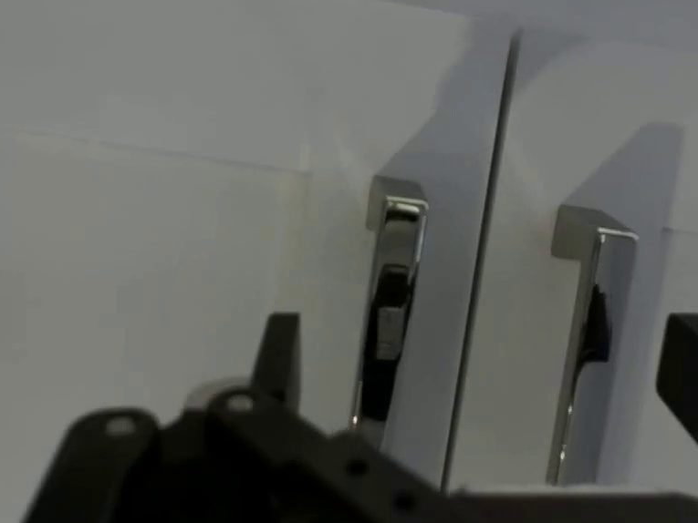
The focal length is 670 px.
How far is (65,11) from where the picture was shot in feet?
0.676

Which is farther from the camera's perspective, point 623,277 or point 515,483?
point 515,483

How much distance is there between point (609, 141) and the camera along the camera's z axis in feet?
0.710

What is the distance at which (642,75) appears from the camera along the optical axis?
21.6cm

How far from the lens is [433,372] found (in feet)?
0.718

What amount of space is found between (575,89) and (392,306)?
96mm

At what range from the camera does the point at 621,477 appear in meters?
0.226

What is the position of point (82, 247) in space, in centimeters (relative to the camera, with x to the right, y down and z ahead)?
(-8.4, -0.4, 21.1)

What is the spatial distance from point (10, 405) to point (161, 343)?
0.169 feet

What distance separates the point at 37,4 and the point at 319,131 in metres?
0.094

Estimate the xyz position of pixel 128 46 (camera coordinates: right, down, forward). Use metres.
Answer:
(-0.068, -0.067, 0.207)

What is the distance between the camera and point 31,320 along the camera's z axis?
0.694 feet

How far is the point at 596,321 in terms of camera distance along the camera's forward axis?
19.0 cm

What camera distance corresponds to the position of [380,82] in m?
0.212

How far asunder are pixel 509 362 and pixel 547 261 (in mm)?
35

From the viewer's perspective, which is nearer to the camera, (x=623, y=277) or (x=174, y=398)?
(x=623, y=277)

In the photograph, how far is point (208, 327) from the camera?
8.44 inches

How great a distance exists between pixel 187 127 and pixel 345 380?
95 mm

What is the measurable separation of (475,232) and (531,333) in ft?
0.125

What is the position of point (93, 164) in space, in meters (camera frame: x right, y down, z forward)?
(-0.079, -0.030, 0.209)
